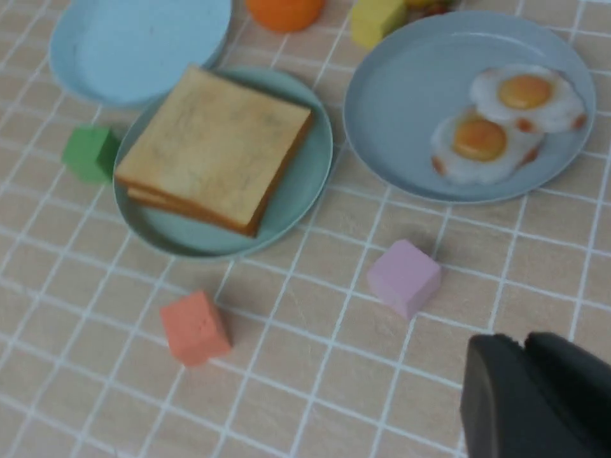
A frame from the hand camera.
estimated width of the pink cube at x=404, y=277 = 43 mm
